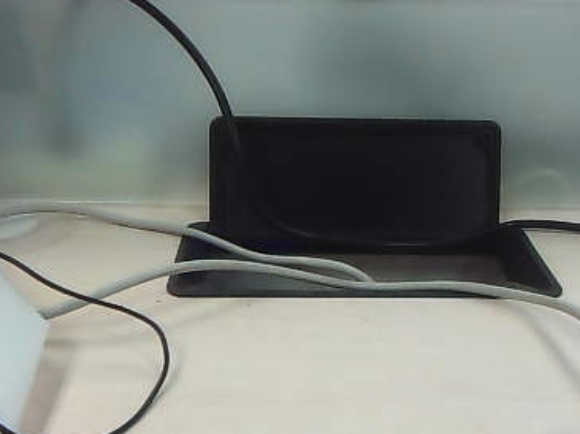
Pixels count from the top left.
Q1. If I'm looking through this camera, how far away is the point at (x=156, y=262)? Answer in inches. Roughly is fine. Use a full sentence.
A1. As far as I can tell, the point at (x=156, y=262) is 20 inches from the camera.

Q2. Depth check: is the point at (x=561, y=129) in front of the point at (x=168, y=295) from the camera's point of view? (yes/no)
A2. No

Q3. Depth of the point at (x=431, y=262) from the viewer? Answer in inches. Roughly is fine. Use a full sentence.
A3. Relative to the camera, the point at (x=431, y=262) sits at a depth of 20 inches.

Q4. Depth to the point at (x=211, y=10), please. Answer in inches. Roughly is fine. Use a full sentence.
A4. The distance between the lens and the point at (x=211, y=10) is 21 inches.

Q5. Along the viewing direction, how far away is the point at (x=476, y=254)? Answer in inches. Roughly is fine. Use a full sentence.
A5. The image puts the point at (x=476, y=254) at a depth of 21 inches.

